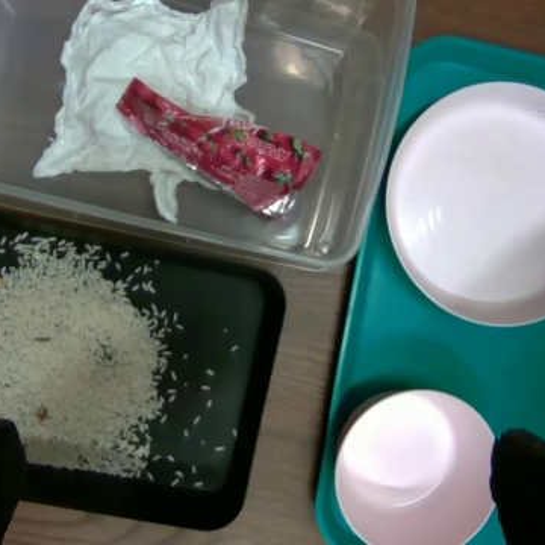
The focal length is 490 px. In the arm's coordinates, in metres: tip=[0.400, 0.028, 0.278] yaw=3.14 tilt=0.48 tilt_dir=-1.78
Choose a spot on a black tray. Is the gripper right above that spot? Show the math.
Black tray: at (226, 297)
Spot straight below the gripper: (219, 323)
Error right in the image ≈ 0.005 m
Error up in the image ≈ 0.019 m
Image right, in the arm's axes = (cos(yaw), sin(yaw)) = (cos(3.14), sin(3.14)) = (-1.000, 0.002)
Image up, in the arm's axes = (-sin(yaw), cos(yaw)) = (-0.002, -1.000)
Move = error right × image right + error up × image up = 0.005 × (-1.000, 0.002) + 0.019 × (-0.002, -1.000) = (-0.005, -0.019) m
Target = tip + move = (0.400, 0.028) + (-0.005, -0.019) = (0.395, 0.009) m
Distance to move = √((-0.005)² + (-0.019)²) = 0.01965 m
Lined up (within 0.02 m)? 0.01965 < 0.02, so yes
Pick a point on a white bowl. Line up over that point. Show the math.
White bowl: at (503, 191)
Spot straight below the gripper: (219, 323)
Error right in the image ≈ 0.224 m
Error up in the image ≈ 0.104 m
Image right, in the arm's axes = (cos(yaw), sin(yaw)) = (cos(3.14), sin(3.14)) = (-1.000, 0.002)
Image up, in the arm's axes = (-sin(yaw), cos(yaw)) = (-0.002, -1.000)
Move = error right × image right + error up × image up = 0.224 × (-1.000, 0.002) + 0.104 × (-0.002, -1.000) = (-0.224, -0.104) m
Target = tip + move = (0.400, 0.028) + (-0.224, -0.104) = (0.176, -0.076) m
Distance to move = √((-0.224)² + (-0.104)²) = 0.247 m
Already lined up (within 0.02 m)? 0.247 ≥ 0.02, so no
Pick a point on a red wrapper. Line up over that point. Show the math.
Red wrapper: at (256, 161)
Spot straight below the gripper: (219, 323)
Error right in the image ≈ 0.023 m
Error up in the image ≈ 0.114 m
Image right, in the arm's axes = (cos(yaw), sin(yaw)) = (cos(3.14), sin(3.14)) = (-1.000, 0.002)
Image up, in the arm's axes = (-sin(yaw), cos(yaw)) = (-0.002, -1.000)
Move = error right × image right + error up × image up = 0.023 × (-1.000, 0.002) + 0.114 × (-0.002, -1.000) = (-0.023, -0.114) m
Target = tip + move = (0.400, 0.028) + (-0.023, -0.114) = (0.377, -0.086) m
Distance to move = √((-0.023)² + (-0.114)²) = 0.116 m
Already lined up (within 0.02 m)? 0.116 ≥ 0.02, so no
